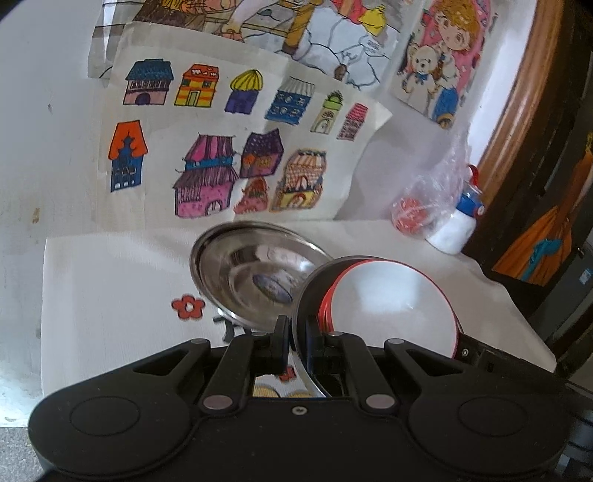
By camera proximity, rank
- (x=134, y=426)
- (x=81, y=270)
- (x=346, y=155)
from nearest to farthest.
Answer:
(x=134, y=426), (x=81, y=270), (x=346, y=155)

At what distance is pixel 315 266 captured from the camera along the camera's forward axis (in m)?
0.32

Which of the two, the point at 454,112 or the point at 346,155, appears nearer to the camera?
the point at 346,155

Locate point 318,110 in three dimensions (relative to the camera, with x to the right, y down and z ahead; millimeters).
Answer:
(26, -191, 328)

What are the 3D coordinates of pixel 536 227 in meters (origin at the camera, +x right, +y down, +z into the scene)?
(0.851, -0.102, 0.718)

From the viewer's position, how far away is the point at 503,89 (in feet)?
1.43

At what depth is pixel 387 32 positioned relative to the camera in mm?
280

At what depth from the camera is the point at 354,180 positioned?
45.9cm

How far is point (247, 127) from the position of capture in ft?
0.96

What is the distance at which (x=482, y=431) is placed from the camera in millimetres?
41

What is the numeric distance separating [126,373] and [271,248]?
0.27m

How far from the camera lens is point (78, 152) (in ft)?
0.66

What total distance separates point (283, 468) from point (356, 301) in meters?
0.14

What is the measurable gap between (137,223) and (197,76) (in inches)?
7.14

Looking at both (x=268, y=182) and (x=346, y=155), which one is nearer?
(x=268, y=182)

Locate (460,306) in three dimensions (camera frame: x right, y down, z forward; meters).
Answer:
(0.270, 0.083, 0.403)

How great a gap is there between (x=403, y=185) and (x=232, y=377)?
551mm

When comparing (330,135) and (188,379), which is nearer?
(188,379)

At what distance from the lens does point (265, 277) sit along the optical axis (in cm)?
30.0

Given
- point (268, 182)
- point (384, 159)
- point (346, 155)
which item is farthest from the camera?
point (384, 159)

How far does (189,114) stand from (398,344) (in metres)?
0.28

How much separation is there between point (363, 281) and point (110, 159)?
10.64 inches

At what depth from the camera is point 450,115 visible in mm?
474
